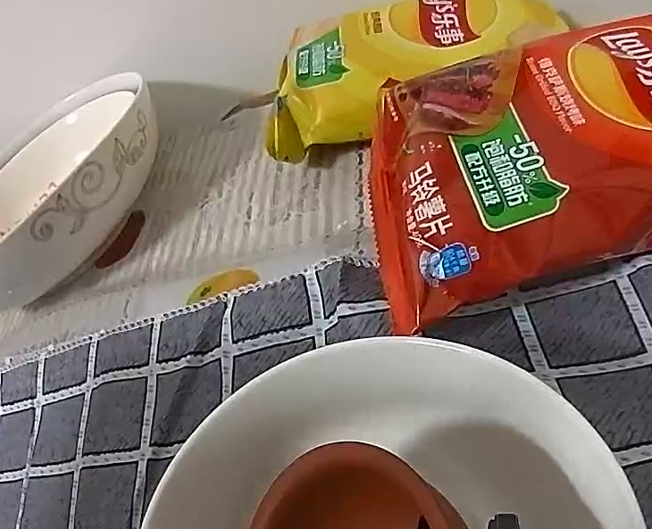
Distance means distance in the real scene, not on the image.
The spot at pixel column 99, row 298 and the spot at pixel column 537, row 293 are 23.2 cm apart.
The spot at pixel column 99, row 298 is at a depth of 29.7 cm.
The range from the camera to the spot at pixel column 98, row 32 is 37.6 cm.
